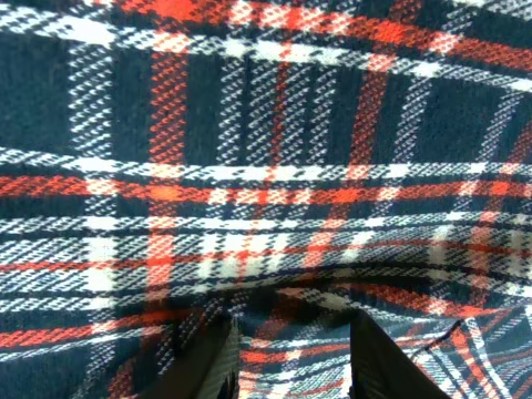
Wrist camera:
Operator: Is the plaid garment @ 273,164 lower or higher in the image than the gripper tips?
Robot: The plaid garment @ 273,164 is higher in the image.
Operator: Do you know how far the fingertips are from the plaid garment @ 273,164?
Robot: From the fingertips, the distance to the plaid garment @ 273,164 comes to 1.9 in.
